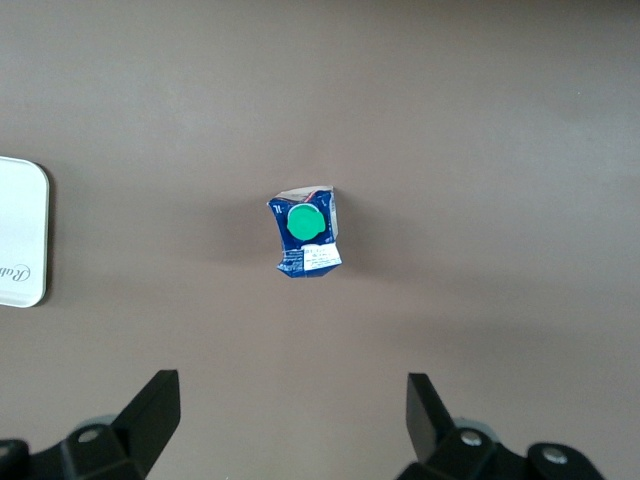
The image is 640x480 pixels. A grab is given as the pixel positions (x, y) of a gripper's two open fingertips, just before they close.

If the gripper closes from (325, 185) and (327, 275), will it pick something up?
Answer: Yes

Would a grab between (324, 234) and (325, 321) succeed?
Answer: No

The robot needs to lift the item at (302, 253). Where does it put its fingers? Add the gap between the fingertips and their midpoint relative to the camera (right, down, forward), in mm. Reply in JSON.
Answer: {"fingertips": [[273, 239], [344, 226]], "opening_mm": 71, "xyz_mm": [-13, -8, 382]}

